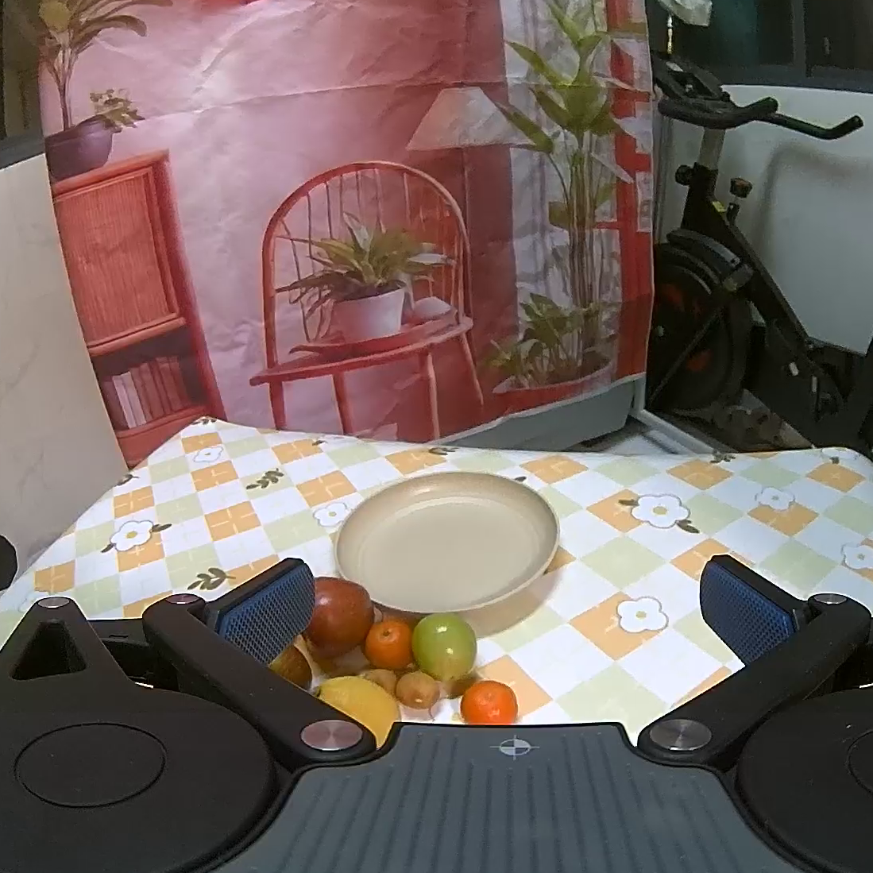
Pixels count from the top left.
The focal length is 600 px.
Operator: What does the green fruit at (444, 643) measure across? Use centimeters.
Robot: approx. 4.4 centimeters
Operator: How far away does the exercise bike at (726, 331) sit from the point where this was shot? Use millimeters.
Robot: approx. 1383 millimeters
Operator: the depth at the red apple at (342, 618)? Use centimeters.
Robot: approx. 39.8 centimeters
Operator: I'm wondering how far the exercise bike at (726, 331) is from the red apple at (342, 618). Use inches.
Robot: approx. 48.8 inches
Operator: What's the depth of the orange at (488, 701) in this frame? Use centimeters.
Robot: approx. 35.1 centimeters
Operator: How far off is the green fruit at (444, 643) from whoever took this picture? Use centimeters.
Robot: approx. 38.3 centimeters
